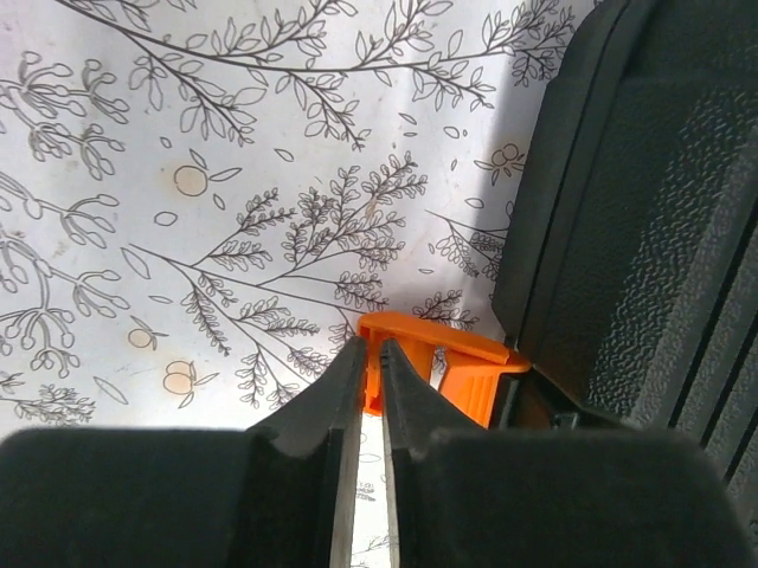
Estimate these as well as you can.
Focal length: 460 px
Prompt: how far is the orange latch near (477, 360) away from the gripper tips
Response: 3.5 cm

